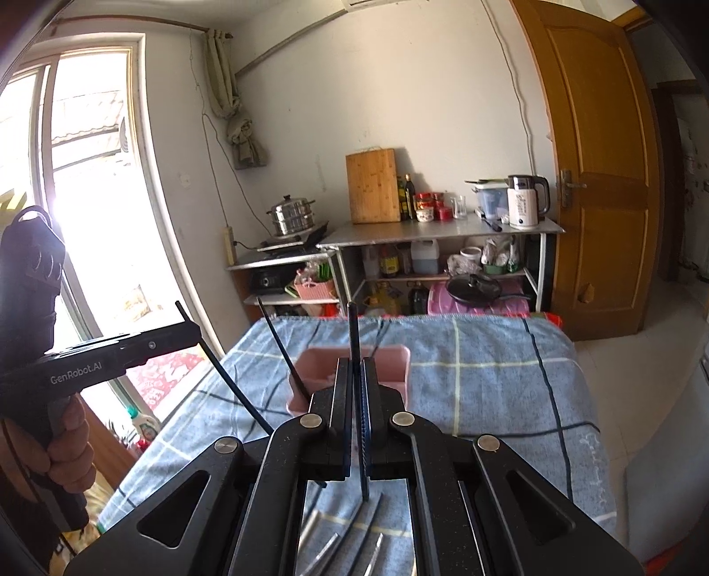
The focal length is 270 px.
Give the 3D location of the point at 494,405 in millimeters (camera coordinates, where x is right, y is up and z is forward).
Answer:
(217, -166, 355)

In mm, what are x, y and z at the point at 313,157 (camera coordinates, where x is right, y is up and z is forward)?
(-256, 902, 1581)

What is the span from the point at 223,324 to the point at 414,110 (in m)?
1.726

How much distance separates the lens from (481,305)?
123.2cm

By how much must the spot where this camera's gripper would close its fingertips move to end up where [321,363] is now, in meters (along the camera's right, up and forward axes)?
(-0.044, -0.055, 0.241)

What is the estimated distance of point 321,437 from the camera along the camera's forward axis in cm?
7.4

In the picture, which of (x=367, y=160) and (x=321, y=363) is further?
(x=367, y=160)

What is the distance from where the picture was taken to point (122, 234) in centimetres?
205.6

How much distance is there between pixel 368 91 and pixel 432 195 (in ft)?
2.486

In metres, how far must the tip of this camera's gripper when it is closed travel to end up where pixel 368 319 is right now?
0.535

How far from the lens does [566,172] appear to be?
34.15 inches

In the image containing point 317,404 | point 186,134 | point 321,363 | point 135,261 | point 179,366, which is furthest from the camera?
point 135,261

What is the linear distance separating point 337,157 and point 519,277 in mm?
1312

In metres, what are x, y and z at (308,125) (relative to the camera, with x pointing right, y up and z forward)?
(-0.283, 1.101, 1.481)

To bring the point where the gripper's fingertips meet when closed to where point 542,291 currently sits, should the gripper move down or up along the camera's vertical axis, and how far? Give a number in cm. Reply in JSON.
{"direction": "up", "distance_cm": 6.7}

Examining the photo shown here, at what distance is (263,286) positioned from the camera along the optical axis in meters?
1.692

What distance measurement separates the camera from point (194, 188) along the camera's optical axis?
1.287m

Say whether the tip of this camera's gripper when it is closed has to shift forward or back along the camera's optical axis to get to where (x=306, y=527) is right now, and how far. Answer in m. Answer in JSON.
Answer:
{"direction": "forward", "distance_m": 0.118}

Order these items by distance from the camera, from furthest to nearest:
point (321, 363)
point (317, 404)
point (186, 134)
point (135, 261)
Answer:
point (135, 261) > point (186, 134) > point (321, 363) > point (317, 404)

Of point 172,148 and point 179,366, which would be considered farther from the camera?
point 179,366

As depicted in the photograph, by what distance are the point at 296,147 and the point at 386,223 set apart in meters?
0.797

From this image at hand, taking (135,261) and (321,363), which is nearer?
(321,363)

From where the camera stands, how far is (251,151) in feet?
5.177

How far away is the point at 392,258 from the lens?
1.602m

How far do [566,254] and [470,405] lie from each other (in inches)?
46.64

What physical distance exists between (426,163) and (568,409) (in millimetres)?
1467

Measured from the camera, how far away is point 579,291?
1102mm
